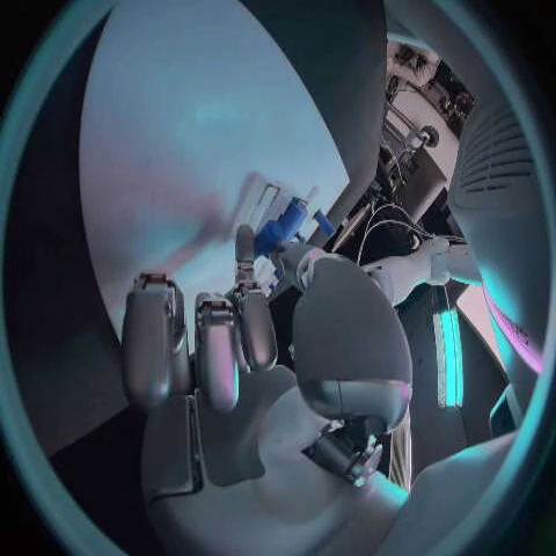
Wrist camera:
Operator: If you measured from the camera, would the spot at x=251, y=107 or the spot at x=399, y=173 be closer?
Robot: The spot at x=251, y=107
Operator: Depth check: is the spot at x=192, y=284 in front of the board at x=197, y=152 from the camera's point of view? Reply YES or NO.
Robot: NO
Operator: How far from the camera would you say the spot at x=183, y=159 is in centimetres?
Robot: 6.5cm
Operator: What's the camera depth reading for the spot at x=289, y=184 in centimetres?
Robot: 15.5cm
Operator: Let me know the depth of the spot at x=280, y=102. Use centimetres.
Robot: 8.0cm
